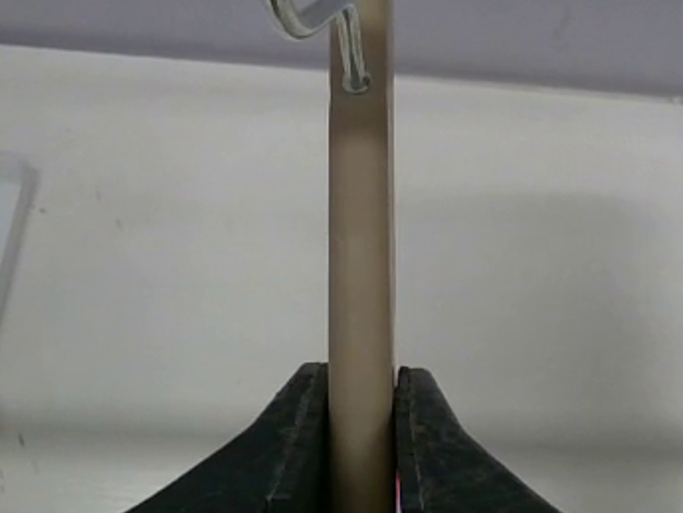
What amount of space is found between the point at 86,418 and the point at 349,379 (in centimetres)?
41.6

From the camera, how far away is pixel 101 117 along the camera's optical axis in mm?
579

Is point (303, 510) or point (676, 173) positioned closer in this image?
point (303, 510)

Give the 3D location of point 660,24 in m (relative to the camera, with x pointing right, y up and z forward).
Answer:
(0.216, 0.157, 0.515)

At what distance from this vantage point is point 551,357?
504 mm

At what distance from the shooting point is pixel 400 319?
516 mm

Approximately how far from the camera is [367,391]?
0.398 feet

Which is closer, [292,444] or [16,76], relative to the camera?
[292,444]

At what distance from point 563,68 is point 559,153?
0.207 ft

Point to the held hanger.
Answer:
(363, 244)

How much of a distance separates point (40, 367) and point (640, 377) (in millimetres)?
392

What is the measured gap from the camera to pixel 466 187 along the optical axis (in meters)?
0.553

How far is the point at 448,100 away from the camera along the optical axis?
58.1 cm

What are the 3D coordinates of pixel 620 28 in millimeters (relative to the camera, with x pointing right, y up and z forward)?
(191, 156, 524)

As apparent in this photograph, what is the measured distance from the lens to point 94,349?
1.684 ft

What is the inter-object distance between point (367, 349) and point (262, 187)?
441mm

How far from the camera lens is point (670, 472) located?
1.553 ft

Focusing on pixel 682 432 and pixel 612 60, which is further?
pixel 612 60
